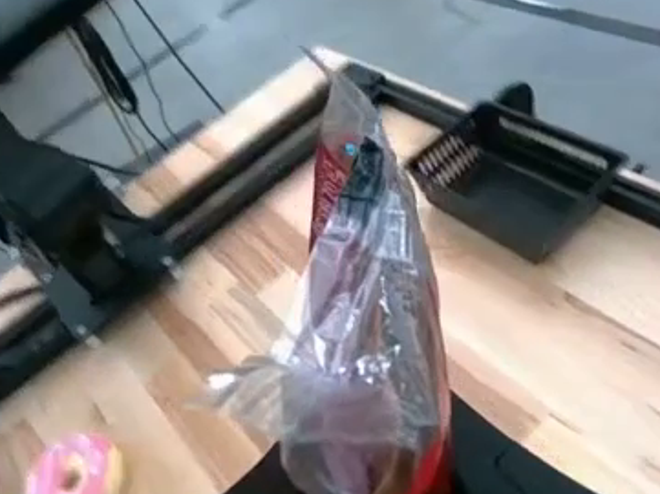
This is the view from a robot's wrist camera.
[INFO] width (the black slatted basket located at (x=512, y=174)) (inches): 6.1
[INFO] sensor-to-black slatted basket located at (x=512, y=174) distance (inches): 22.5
